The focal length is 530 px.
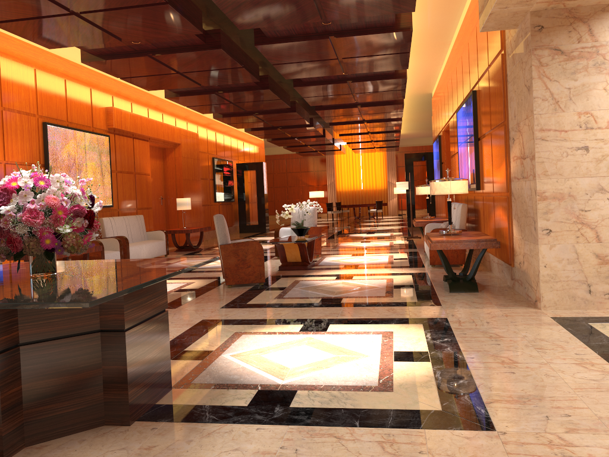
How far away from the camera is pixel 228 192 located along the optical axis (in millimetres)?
18131

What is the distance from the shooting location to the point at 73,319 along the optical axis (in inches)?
104

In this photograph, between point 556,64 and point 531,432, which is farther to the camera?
point 556,64

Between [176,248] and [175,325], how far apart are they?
891 cm

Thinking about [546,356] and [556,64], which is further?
[556,64]

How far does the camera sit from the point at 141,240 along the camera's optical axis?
11.1 m

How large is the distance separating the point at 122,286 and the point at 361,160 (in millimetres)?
27444

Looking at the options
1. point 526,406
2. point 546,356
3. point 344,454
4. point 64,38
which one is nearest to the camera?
point 344,454

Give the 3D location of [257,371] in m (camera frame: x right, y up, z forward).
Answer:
(-0.31, -1.08, 3.48)

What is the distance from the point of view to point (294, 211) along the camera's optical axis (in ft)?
28.4

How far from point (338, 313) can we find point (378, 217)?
72.6 ft

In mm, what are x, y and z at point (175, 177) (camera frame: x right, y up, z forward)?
(-3447, 809, 14044)

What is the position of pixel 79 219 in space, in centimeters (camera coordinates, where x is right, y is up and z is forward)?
(-127, -7, 297)

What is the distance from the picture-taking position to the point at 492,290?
590cm

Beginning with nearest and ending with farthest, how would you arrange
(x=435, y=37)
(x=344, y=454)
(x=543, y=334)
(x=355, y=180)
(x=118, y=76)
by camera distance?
1. (x=344, y=454)
2. (x=543, y=334)
3. (x=118, y=76)
4. (x=435, y=37)
5. (x=355, y=180)

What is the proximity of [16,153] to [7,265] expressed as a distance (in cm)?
508

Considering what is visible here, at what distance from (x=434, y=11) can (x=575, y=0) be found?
14.9 ft

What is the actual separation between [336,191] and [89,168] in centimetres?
2069

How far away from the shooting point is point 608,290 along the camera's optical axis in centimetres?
475

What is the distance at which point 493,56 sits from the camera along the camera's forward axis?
6276mm

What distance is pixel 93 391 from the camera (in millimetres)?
2689

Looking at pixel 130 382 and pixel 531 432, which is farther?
pixel 130 382

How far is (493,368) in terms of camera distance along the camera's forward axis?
10.9ft
